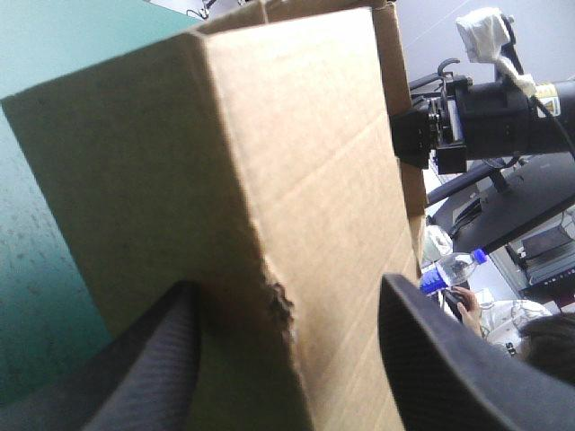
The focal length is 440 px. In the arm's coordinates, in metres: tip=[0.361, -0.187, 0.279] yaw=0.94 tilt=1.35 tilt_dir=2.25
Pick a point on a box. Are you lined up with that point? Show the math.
Box: pixel (269, 162)
Going straight down, the gripper lands at: (289, 309)
Error right in the image ≈ -0.030 m
Error up in the image ≈ 0.018 m
Image right, in the arm's axes = (cos(yaw), sin(yaw)) = (cos(0.94), sin(0.94)) = (0.590, 0.808)
Image up, in the arm's axes = (-sin(yaw), cos(yaw)) = (-0.808, 0.590)
Move = error right × image right + error up × image up = -0.030 × (0.590, 0.808) + 0.018 × (-0.808, 0.590) = (-0.032, -0.014) m
New position = tip + move = (0.361, -0.187) + (-0.032, -0.014) = (0.329, -0.201) m
Length of the move = √((-0.032)² + (-0.014)²) = 0.035 m
Lined up (within 0.02 m)? 0.035 ≥ 0.02, so no
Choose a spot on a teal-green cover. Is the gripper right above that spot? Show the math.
Teal-green cover: pixel (46, 225)
Going straight down, the gripper lands at: (289, 309)
Error right in the image ≈ -0.015 m
Error up in the image ≈ 0.181 m
Image right, in the arm's axes = (cos(yaw), sin(yaw)) = (cos(0.94), sin(0.94)) = (0.590, 0.808)
Image up, in the arm's axes = (-sin(yaw), cos(yaw)) = (-0.808, 0.590)
Move = error right × image right + error up × image up = -0.015 × (0.590, 0.808) + 0.181 × (-0.808, 0.590) = (-0.155, 0.095) m
New position = tip + move = (0.361, -0.187) + (-0.155, 0.095) = (0.206, -0.092) m
Length of the move = √((-0.155)² + 0.095²) = 0.182 m
Lined up (within 0.02 m)? 0.182 ≥ 0.02, so no
